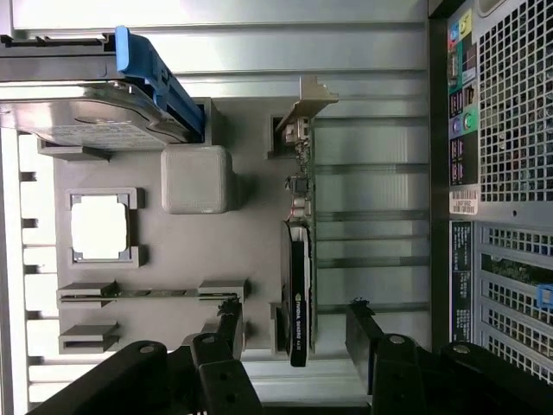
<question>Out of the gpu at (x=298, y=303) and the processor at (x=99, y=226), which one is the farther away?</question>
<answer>processor</answer>
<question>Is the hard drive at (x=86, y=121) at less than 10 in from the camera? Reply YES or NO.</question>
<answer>YES.</answer>
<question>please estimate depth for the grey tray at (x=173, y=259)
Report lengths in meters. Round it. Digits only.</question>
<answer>0.28</answer>
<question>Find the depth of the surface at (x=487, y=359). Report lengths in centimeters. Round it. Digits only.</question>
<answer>9</answer>
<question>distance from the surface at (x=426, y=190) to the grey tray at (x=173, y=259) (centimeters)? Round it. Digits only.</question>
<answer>22</answer>
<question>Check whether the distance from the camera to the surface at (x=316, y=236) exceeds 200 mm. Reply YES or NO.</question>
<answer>YES.</answer>
